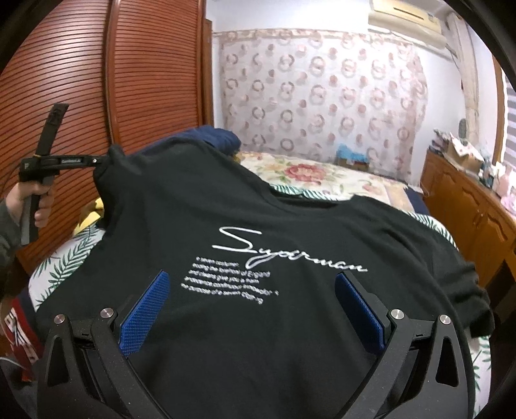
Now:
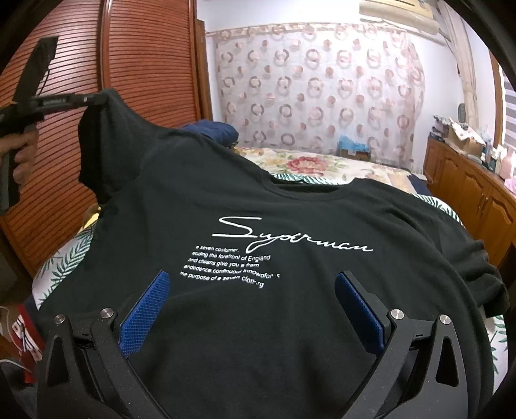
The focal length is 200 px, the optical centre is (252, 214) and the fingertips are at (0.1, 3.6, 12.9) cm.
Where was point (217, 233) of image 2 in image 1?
[218, 245]
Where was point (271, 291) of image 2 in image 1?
[269, 308]
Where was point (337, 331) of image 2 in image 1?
[330, 347]
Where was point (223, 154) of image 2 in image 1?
[224, 162]
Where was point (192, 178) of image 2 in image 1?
[193, 186]
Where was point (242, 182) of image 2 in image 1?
[242, 192]
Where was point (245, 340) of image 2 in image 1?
[244, 353]
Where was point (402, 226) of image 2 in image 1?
[397, 247]
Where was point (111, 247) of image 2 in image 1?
[111, 253]
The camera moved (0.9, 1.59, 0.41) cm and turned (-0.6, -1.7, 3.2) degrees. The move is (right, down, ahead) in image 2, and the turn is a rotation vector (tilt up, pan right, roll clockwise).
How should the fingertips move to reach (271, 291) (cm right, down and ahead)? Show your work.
In image 1: (269, 308)
Lens distortion: too large to triangulate
Depth by eye ≈ 16.9 cm
Right of the camera ≈ 1.7 cm
Down from the camera ≈ 7.0 cm
From the fingertips = (right, down, depth) - fingertips = (1.7, 7.0, 16.9) - (0.1, 3.6, 12.9) = (1.6, 3.4, 4.0) cm
Is that point where the fingertips would close? no
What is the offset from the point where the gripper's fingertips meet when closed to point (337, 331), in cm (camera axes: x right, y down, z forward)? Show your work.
In image 1: (330, 347)
Lens distortion: too large to triangulate
Depth by eye ≈ 12.7 cm
Right of the camera ≈ 6.7 cm
Down from the camera ≈ 9.3 cm
From the fingertips = (right, down, depth) - fingertips = (6.7, 9.3, 12.7) - (0.1, 3.6, 12.9) = (6.6, 5.7, -0.2) cm
Is that point where the fingertips would close? no
